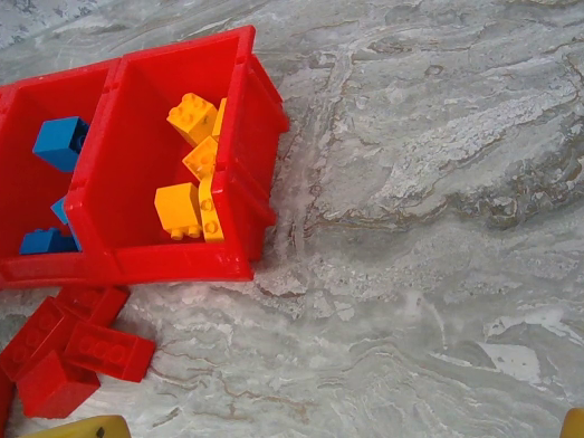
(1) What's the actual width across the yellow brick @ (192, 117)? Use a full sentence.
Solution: For the yellow brick @ (192, 117), the width is 4 cm.
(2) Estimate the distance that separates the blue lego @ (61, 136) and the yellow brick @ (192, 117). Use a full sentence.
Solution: The straight-line distance between the blue lego @ (61, 136) and the yellow brick @ (192, 117) is 11 cm.
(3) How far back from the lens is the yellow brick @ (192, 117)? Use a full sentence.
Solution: From the viewpoint of this photo, the yellow brick @ (192, 117) is 35 cm away.
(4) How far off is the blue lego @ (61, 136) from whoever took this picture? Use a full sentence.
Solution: From the look of it, the blue lego @ (61, 136) is 36 cm from the camera.
